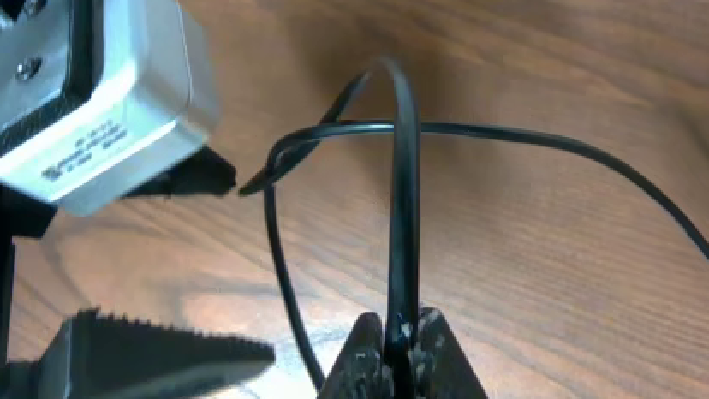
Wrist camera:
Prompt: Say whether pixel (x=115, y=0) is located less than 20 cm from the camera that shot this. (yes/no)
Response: yes

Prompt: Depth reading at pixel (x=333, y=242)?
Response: about 36.9 cm

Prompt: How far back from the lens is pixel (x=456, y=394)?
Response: about 7.1 cm

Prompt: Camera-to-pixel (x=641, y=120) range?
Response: about 32.9 cm

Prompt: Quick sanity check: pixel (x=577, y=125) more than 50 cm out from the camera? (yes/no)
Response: no

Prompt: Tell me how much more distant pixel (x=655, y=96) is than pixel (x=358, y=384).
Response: about 25.5 cm

